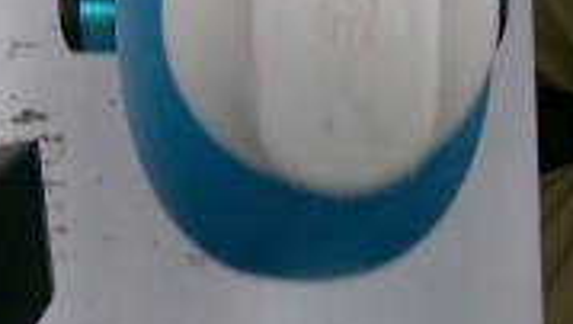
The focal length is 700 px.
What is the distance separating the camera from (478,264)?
1.091 ft

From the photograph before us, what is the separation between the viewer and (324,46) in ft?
0.216

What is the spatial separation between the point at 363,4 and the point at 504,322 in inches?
11.80

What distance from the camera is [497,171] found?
331 mm

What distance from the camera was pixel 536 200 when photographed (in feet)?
1.090

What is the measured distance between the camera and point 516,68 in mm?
330

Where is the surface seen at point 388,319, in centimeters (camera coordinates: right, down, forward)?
(4.8, 7.5, 33.2)

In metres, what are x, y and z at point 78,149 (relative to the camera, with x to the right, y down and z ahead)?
(-0.098, -0.006, 0.325)

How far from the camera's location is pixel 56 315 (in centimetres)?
32.7

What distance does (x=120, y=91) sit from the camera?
32.4 centimetres

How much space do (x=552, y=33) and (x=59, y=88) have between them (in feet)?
1.115

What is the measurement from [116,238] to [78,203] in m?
0.025

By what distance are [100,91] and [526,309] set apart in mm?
227

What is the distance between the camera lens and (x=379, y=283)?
0.331 metres
